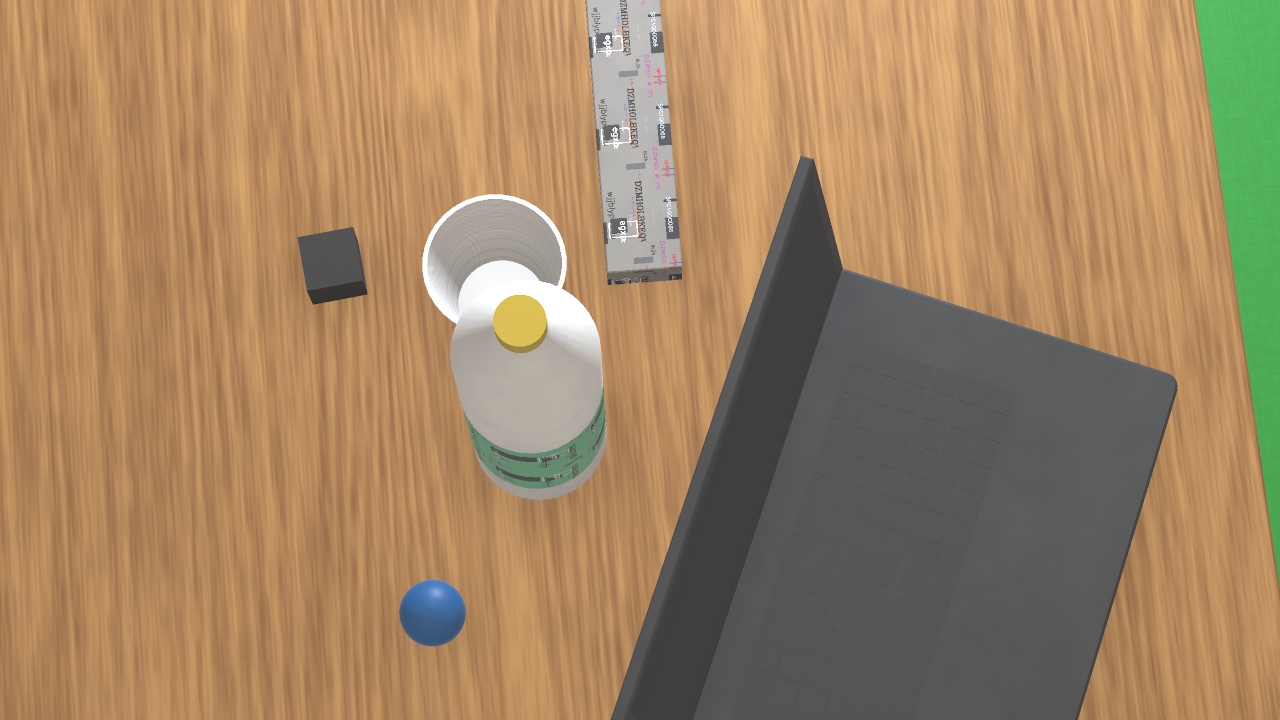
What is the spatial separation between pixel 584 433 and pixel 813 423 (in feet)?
0.657

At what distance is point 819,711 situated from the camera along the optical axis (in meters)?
1.919

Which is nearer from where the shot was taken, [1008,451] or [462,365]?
[462,365]

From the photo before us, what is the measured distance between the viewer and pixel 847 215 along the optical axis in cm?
200.7

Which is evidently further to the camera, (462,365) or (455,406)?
(455,406)

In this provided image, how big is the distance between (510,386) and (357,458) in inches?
11.27

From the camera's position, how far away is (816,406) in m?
1.965

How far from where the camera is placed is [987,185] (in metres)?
2.012

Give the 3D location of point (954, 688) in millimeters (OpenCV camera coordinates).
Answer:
(201, 210, 1923)

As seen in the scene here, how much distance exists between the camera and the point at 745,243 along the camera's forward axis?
2.003 metres

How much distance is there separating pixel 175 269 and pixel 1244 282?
111.4 centimetres

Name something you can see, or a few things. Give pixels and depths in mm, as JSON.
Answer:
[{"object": "cube", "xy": [332, 265], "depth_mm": 1962}, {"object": "bottle", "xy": [531, 388], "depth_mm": 1712}]

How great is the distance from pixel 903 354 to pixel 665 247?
0.172m

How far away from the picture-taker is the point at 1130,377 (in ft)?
6.461

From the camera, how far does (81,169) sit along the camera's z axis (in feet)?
6.615

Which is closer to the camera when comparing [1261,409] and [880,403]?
[880,403]

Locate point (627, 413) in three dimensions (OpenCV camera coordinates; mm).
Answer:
(-8, 35, 1977)

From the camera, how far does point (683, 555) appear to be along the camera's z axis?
173.6 cm
